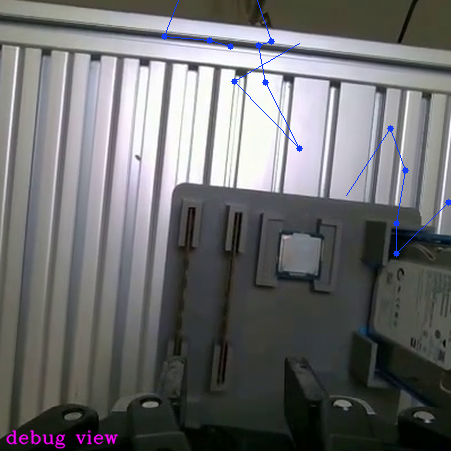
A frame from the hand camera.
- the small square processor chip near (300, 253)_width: 3.3cm.
